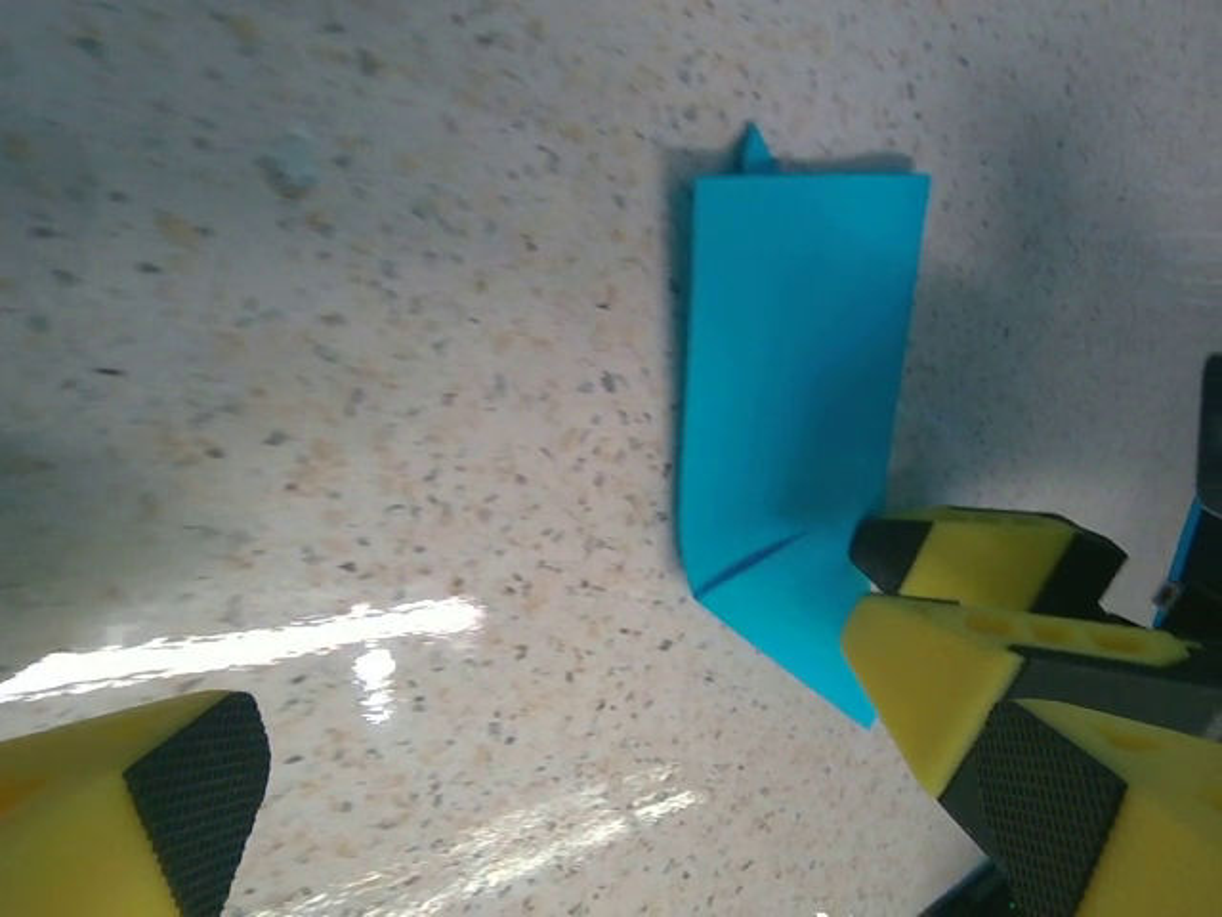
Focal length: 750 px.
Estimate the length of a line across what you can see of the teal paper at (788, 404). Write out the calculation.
Actual size: about 13.1 cm
Endpoints: (763, 651), (813, 174)
Size in the image = sqrt((813 - 763)^2 + (651 - 174)^2) = 480 px
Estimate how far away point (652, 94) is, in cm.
14.6
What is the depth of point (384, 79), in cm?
11.4
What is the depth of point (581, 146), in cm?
13.9
